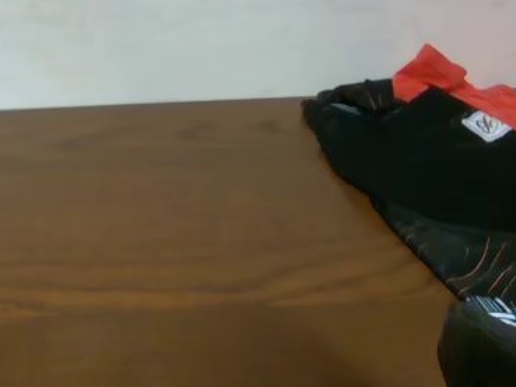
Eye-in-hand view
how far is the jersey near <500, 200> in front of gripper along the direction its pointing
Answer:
The along-axis distance from the fingertips to the jersey near <500, 200> works out to 27.0 cm.
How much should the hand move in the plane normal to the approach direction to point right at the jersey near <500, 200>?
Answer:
To line the gripper up with the jersey near <500, 200> in its own frame, it should move 24.1 cm to the right and 11.2 cm down.
